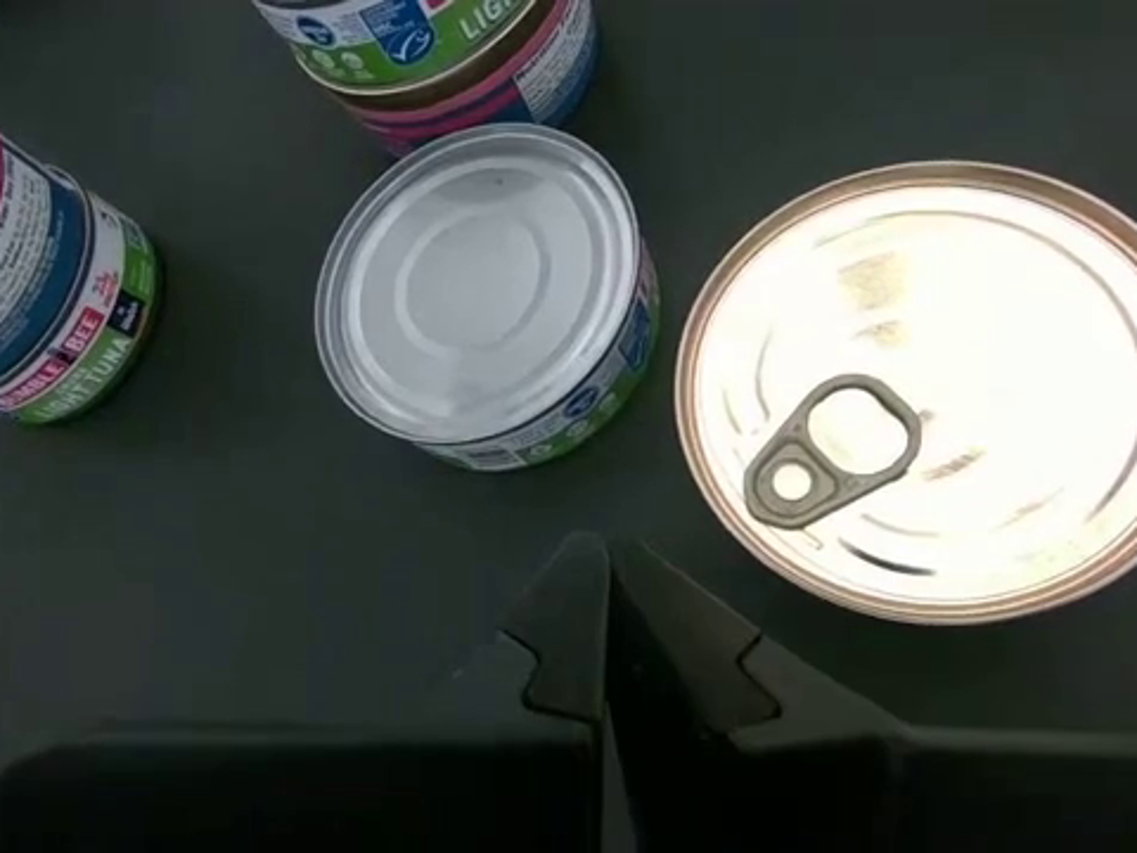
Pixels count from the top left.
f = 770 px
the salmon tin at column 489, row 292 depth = 18 centimeters
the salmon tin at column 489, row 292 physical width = 8 centimeters
